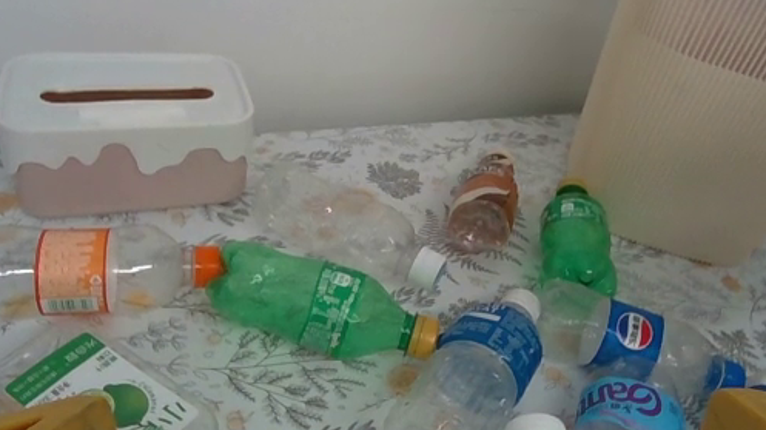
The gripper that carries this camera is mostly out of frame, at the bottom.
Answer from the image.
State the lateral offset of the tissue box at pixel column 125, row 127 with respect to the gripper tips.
21.1 centimetres left
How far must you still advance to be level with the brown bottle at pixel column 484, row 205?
Approx. 39.6 centimetres
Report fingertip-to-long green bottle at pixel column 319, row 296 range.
Approx. 31.7 centimetres
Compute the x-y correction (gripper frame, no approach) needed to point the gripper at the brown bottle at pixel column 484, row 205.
6.9 centimetres right, then 15.6 centimetres down
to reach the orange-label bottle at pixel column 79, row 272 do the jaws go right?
No
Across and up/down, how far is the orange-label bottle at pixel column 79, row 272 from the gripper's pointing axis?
20.8 centimetres left, then 13.7 centimetres down
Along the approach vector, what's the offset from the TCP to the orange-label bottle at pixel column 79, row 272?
Approx. 25.8 centimetres
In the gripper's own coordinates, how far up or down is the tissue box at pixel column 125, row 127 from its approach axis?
7.6 centimetres down
